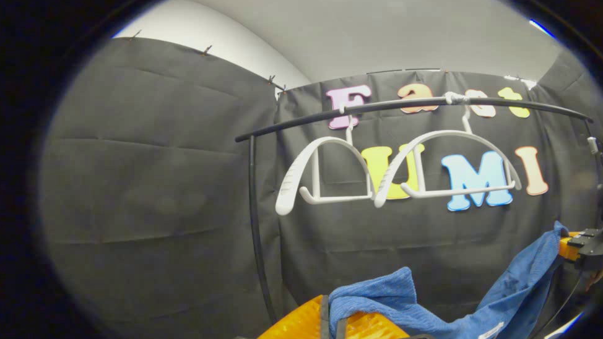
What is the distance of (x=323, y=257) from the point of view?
2.814ft

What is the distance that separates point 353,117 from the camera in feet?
3.567

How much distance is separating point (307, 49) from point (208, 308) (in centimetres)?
303.6

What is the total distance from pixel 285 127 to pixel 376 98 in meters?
0.891

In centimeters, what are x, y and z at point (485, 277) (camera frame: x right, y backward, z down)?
(77.8, -43.6, 50.5)

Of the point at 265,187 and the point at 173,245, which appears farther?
the point at 265,187

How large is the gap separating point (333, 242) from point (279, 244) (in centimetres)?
31.2

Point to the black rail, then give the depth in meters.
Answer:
(406, 103), 0.294 meters

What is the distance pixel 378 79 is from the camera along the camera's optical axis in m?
1.093

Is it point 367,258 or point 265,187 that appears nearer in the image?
point 367,258

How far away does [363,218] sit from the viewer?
0.838m

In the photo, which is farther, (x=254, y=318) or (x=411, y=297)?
(x=254, y=318)

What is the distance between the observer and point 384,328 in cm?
6.5

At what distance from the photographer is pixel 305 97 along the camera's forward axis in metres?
1.283

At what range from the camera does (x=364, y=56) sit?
2218 millimetres

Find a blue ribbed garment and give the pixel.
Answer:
[468,320]

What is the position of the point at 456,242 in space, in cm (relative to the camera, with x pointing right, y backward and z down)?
(64.9, -59.0, 33.7)

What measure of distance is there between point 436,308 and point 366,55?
3029 millimetres

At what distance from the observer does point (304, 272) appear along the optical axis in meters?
0.879
